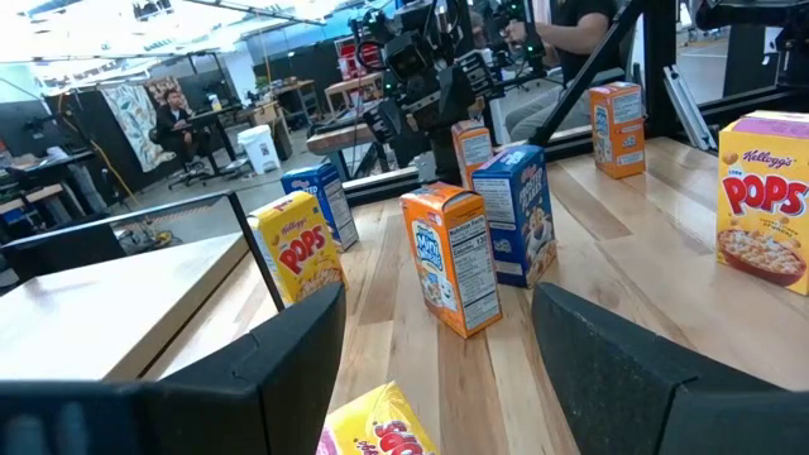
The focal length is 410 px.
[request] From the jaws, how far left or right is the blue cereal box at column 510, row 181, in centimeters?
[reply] 8 centimeters right
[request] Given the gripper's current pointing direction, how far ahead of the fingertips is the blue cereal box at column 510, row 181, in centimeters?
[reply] about 25 centimeters
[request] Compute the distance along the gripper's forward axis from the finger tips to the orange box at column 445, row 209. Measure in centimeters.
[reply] about 21 centimeters
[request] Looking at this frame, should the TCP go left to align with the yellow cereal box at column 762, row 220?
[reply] no
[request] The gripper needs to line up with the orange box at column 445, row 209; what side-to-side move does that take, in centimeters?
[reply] 2 centimeters right
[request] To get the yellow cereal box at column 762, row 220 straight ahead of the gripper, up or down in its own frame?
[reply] down
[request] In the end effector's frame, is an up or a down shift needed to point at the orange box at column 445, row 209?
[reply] down
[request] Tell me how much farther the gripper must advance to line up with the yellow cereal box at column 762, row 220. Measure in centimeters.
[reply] about 20 centimeters
